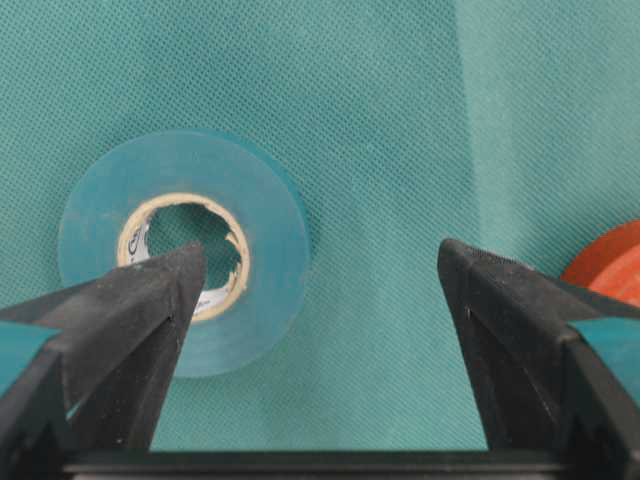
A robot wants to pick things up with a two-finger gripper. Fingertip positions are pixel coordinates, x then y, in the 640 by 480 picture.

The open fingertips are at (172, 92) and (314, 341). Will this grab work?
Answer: Yes

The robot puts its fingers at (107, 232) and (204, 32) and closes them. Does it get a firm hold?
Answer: No

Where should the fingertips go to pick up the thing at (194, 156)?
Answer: [[97, 130], [303, 339]]

